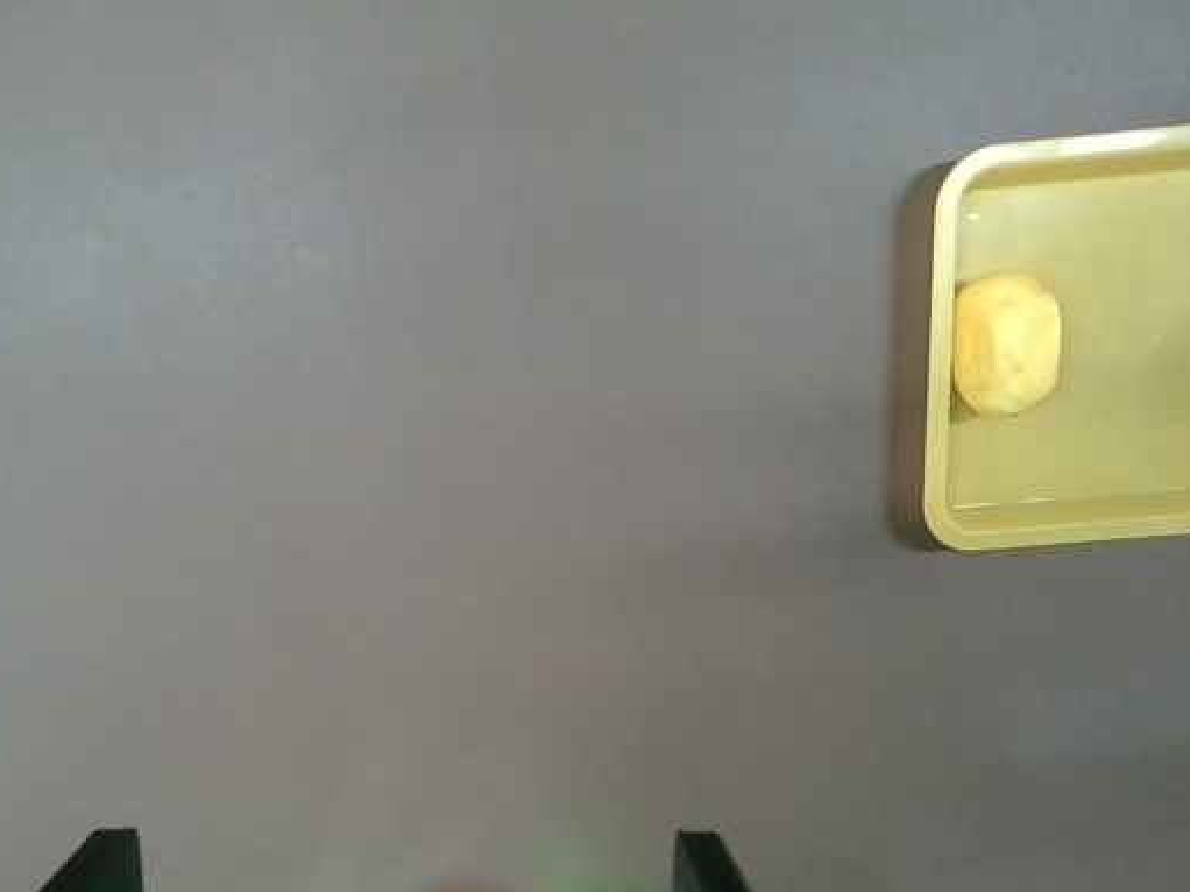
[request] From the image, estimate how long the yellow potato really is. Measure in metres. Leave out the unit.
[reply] 0.089
